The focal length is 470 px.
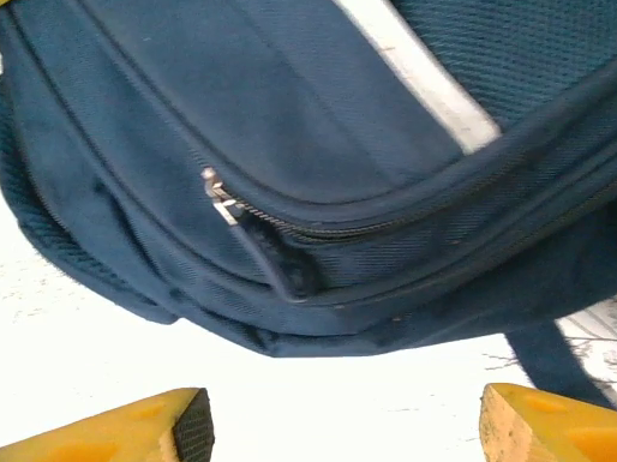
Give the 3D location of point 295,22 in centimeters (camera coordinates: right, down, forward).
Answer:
(-0.3, -5.3, 12.0)

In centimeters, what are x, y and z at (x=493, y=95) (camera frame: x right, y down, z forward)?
(4.2, -3.0, 10.2)

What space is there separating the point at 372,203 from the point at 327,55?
0.129 feet

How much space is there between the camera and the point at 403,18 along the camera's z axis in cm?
10.9

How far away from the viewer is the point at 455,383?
0.710 feet

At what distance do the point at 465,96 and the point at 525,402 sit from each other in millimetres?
66

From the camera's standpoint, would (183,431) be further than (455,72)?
No

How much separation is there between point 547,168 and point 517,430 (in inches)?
2.62

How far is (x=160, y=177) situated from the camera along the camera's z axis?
15.0 centimetres

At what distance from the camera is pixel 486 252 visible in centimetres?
12.3

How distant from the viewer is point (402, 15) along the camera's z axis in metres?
0.110

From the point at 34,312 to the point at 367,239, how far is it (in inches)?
9.90

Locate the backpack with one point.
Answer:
(311, 121)

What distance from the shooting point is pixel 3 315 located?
0.295 metres

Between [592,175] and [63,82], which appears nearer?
[592,175]

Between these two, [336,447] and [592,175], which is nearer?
[592,175]

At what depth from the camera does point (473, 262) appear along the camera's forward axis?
4.90 inches

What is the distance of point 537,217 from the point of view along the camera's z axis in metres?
0.119
